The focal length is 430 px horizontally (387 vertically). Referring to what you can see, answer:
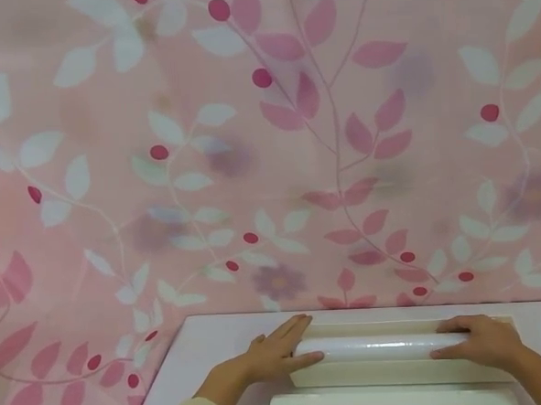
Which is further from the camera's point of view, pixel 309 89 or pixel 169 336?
pixel 169 336

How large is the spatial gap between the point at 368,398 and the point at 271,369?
0.14 m

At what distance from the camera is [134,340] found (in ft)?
2.17

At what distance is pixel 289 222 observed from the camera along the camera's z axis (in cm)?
67.8

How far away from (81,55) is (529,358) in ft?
2.17

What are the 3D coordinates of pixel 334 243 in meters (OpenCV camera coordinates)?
(0.103, 0.073, 0.681)

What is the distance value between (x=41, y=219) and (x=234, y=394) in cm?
32.6

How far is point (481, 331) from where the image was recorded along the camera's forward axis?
1.705ft

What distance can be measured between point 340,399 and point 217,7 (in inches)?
22.03

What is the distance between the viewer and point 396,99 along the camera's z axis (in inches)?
20.70

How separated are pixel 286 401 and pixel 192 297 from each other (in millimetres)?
313

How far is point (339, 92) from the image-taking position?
536 millimetres

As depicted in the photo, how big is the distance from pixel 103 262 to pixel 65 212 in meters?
0.09

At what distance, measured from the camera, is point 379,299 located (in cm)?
73.8

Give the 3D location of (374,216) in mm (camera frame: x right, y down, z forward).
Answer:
(159, 24, 637)

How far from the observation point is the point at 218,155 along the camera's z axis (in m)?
0.63

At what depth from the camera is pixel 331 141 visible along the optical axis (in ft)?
1.90

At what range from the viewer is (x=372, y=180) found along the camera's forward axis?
60.3cm

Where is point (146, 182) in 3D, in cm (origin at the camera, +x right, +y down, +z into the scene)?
(-17.6, -2.9, 65.6)
